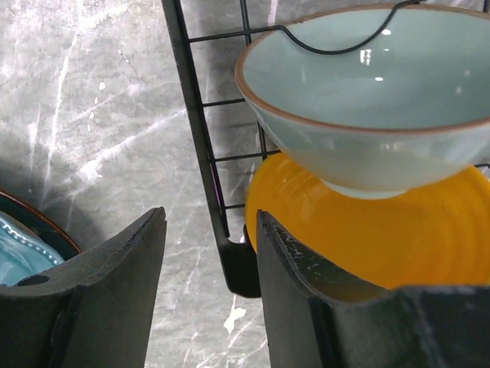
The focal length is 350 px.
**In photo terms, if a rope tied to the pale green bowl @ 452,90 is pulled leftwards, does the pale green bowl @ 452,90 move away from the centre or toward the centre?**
toward the centre

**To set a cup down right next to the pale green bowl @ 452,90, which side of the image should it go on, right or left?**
right

